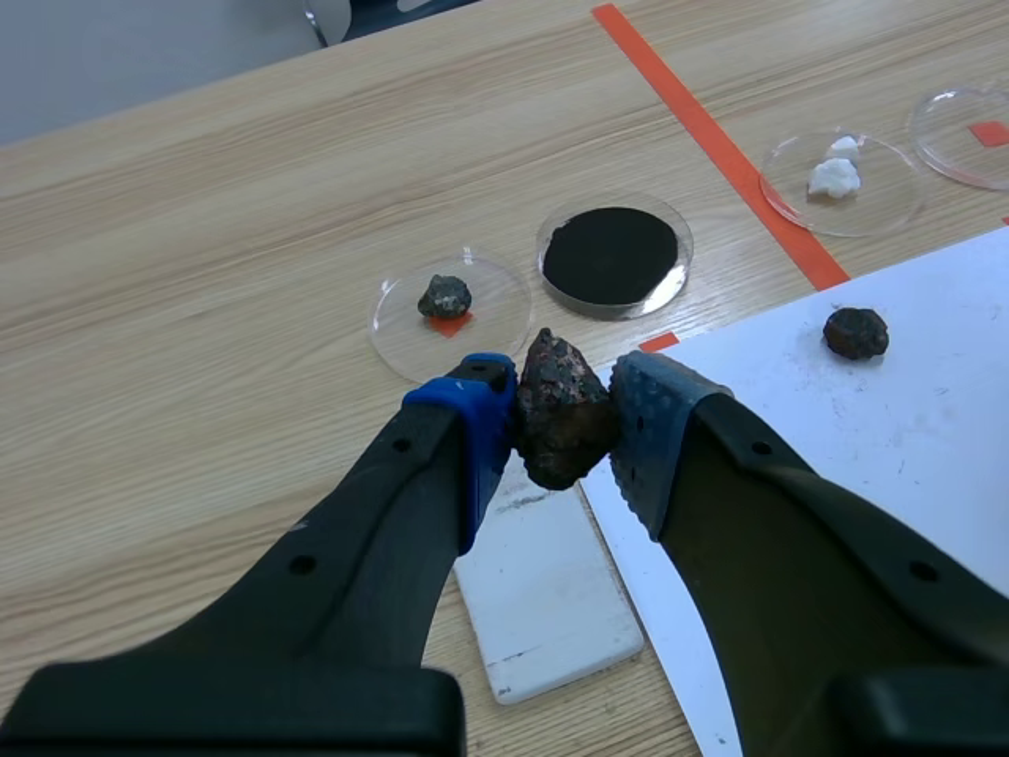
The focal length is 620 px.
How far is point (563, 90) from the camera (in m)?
0.449
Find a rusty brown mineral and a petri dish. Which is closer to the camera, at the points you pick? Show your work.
Rusty brown mineral: at (569, 421), depth ≈ 13.6 cm
Petri dish: at (888, 201), depth ≈ 35.7 cm
Depths: 13.6 < 35.7
Closer: rusty brown mineral
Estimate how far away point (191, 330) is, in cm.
37.0
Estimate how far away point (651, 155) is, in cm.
40.2
